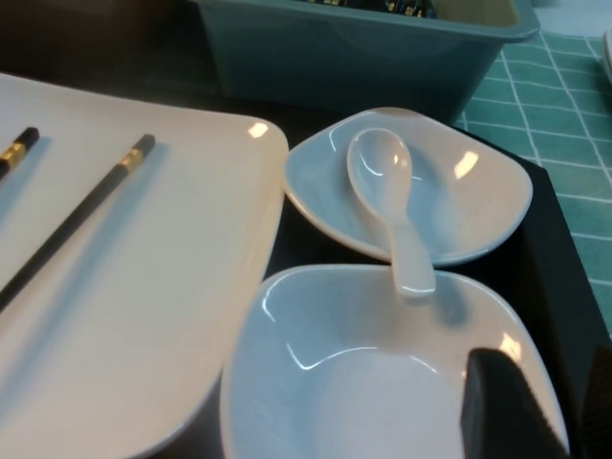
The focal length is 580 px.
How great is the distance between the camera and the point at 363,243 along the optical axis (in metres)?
0.28

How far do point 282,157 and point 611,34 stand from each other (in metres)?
0.34

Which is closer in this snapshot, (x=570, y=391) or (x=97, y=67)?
(x=570, y=391)

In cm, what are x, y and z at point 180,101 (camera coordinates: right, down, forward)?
(-8.5, -8.7, 40.4)

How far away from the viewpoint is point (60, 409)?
231 mm

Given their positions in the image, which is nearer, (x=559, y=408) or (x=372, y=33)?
(x=559, y=408)

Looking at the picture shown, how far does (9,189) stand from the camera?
322mm

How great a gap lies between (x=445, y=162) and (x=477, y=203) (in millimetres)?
36

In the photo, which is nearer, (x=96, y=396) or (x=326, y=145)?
(x=96, y=396)

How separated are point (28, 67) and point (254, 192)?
0.635 ft

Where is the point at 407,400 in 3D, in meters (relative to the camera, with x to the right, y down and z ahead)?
(0.044, 0.074, 0.247)

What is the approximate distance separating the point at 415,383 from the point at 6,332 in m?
0.18

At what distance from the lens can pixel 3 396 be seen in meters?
0.23

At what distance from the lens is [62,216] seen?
0.31 metres

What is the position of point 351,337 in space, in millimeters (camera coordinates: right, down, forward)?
(21, 51, 269)

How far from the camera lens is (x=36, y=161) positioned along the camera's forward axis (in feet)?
1.12

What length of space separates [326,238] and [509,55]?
13.14 inches

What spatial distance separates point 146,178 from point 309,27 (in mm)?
131

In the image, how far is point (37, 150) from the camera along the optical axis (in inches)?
13.67

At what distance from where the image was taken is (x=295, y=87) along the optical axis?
1.290 ft

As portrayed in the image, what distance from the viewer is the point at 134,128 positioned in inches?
14.59
